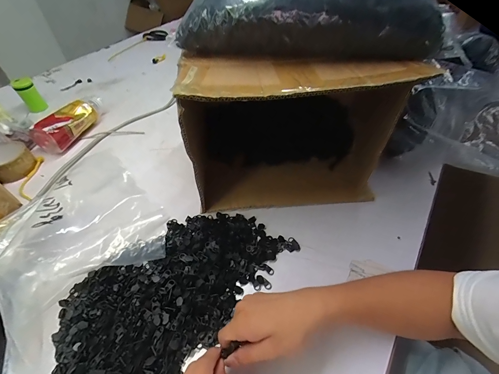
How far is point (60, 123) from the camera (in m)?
0.618
